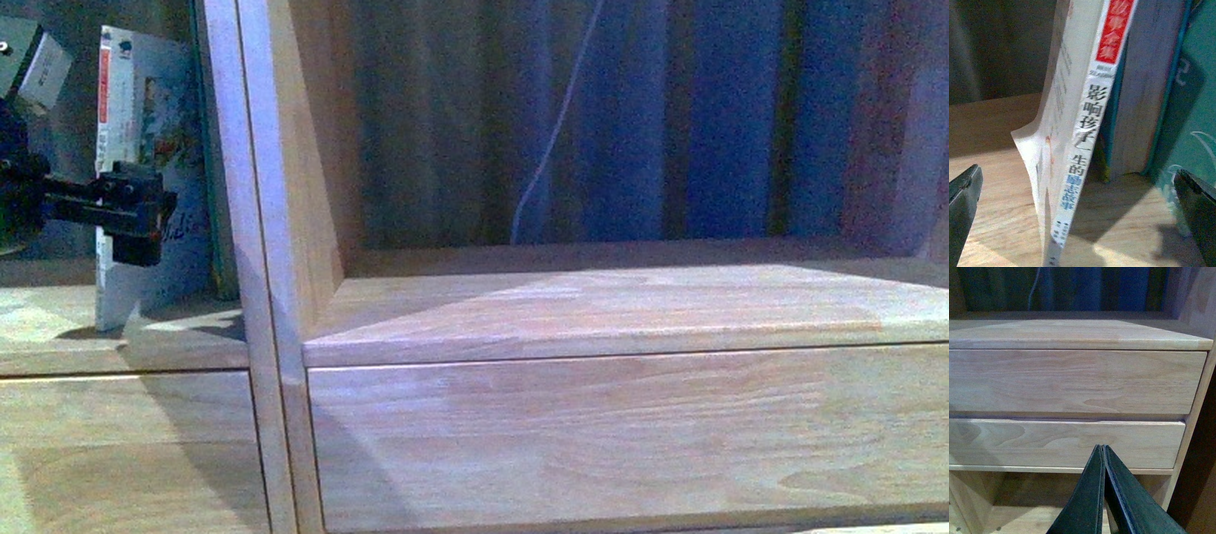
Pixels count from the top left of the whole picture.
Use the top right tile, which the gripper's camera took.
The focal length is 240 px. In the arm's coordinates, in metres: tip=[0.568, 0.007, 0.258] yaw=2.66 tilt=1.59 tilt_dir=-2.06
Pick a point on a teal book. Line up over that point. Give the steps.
Teal book: at (1211, 84)
Where the gripper would land: (1076, 175)
Offset right in the picture: about 0.079 m
Offset up in the picture: about 0.049 m
Picture right, in the arm's axes = (cos(yaw), sin(yaw)) = (cos(2.66), sin(2.66)) = (-0.886, 0.463)
Picture up, in the arm's axes = (-sin(yaw), cos(yaw)) = (-0.463, -0.886)
Move = offset right * picture right + offset up * picture up = 0.079 * (-0.886, 0.463) + 0.049 * (-0.463, -0.886) = (-0.093, -0.007) m
New position = tip + move = (0.568, 0.007) + (-0.093, -0.007) = (0.475, 0.000) m
Distance to move = sqrt((-0.093)^2 + (-0.007)^2) = 0.093 m
Lined up already (within 0.02 m)? 0.093 >= 0.02, so no
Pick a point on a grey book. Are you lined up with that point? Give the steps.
Grey book: at (1147, 92)
Where the gripper would land: (1076, 175)
Offset right in the picture: about 0.056 m
Offset up in the picture: about 0.082 m
Picture right, in the arm's axes = (cos(yaw), sin(yaw)) = (cos(2.66), sin(2.66)) = (-0.886, 0.463)
Picture up, in the arm's axes = (-sin(yaw), cos(yaw)) = (-0.463, -0.886)
Move = offset right * picture right + offset up * picture up = 0.056 * (-0.886, 0.463) + 0.082 * (-0.463, -0.886) = (-0.088, -0.047) m
New position = tip + move = (0.568, 0.007) + (-0.088, -0.047) = (0.480, -0.040) m
Distance to move = sqrt((-0.088)^2 + (-0.047)^2) = 0.100 m
Lined up (within 0.02 m)? 0.100 >= 0.02, so no
